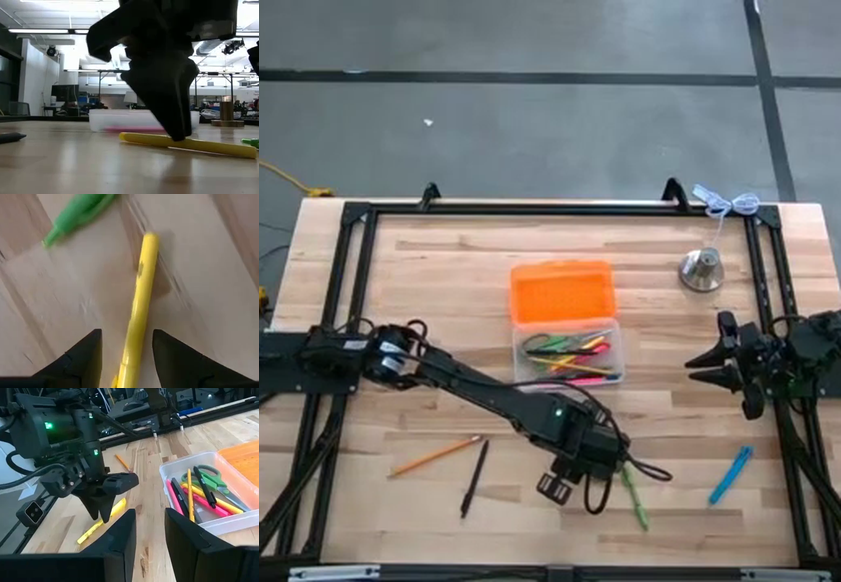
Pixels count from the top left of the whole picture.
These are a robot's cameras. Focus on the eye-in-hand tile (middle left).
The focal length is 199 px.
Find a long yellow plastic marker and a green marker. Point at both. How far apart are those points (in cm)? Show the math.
Long yellow plastic marker: pixel (134, 316), depth ~ 11.3 cm
Green marker: pixel (79, 213), depth ~ 11.1 cm
Offset across the image ~ 6.6 cm
Depth offset = 11.3 - 11.1 = 0.2 cm
Total distance = sqrt(offset across the image**2 + depth offset**2) = sqrt(6.6**2 + 0.2**2) = 6.6 cm
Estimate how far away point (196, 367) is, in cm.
6.5
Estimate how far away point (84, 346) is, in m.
0.08
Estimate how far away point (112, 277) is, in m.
0.12
